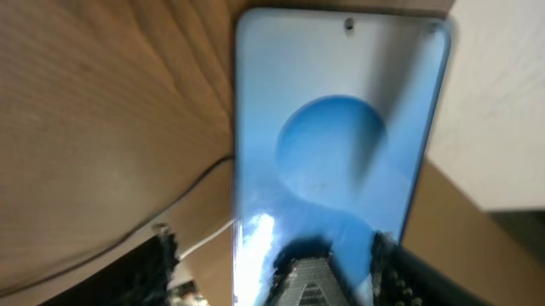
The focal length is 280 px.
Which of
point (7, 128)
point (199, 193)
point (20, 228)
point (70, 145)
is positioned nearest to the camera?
point (7, 128)

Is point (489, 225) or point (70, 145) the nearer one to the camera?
point (70, 145)

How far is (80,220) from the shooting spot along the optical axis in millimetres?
228

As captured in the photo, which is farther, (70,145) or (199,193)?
(199,193)

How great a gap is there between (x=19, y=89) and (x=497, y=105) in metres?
0.605

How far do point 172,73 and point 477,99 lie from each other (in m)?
0.542

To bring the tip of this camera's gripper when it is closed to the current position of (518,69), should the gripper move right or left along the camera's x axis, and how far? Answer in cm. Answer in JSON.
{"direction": "right", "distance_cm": 34.8}

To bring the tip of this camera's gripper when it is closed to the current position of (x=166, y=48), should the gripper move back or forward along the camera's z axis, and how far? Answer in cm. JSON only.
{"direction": "forward", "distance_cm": 5.5}

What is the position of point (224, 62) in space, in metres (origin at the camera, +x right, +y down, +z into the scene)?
(-0.034, -0.062, 0.187)

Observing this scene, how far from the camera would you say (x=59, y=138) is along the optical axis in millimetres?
153

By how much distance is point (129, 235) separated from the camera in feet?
1.019

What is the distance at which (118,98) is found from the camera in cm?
15.6

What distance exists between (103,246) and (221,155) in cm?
16.0

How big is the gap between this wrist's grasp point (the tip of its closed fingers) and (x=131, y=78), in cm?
12.2

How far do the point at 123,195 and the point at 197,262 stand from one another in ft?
1.580

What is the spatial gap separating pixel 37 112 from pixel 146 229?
9.05 inches

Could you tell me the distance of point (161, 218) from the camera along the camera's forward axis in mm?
329

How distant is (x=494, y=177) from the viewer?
2.028ft

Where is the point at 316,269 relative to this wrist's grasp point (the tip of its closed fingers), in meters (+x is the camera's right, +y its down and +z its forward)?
(0.019, 0.015, 0.021)

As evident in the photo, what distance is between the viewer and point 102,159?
7.38 inches

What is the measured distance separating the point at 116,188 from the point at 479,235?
34.01 inches

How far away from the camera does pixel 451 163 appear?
72.5cm

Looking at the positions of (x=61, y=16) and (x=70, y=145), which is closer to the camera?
(x=61, y=16)

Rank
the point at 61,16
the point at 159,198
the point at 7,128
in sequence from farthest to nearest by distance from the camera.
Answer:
the point at 159,198, the point at 7,128, the point at 61,16

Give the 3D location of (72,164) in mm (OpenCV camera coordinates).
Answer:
(-128, 7, 174)

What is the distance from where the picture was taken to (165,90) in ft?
0.570

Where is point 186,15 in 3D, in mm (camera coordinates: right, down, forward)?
(-45, -71, 142)
